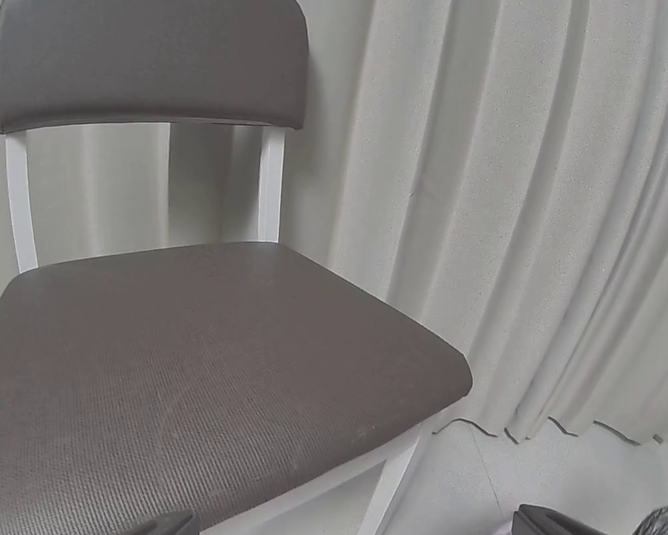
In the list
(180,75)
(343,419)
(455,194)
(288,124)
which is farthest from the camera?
(455,194)

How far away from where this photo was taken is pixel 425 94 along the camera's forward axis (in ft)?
1.704

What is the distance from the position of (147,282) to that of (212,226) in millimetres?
352

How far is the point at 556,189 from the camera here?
0.601 meters

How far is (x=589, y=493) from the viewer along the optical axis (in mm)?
583

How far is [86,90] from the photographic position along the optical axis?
31.9 centimetres

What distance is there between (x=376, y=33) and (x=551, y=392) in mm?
817

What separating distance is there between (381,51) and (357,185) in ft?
0.797

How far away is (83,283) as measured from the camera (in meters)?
0.306

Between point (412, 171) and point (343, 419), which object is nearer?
point (343, 419)

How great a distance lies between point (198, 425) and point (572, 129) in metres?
0.754

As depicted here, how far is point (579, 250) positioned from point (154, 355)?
705mm

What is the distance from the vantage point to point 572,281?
0.592m

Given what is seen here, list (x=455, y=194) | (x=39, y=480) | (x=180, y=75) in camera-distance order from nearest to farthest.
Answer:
(x=39, y=480) < (x=180, y=75) < (x=455, y=194)

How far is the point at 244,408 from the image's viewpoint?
17.6 cm

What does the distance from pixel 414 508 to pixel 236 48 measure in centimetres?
80.0

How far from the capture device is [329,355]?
0.791ft

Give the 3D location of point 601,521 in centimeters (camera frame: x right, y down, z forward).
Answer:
(62.8, 54.8, 50.7)

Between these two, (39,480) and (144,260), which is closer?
(39,480)

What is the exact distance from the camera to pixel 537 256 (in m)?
0.637

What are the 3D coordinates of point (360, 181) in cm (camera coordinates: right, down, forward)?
(4.9, -16.2, 64.3)

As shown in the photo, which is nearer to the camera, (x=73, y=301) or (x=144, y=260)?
(x=73, y=301)

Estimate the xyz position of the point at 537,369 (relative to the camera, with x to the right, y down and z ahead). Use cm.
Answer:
(45.5, 21.1, 66.2)
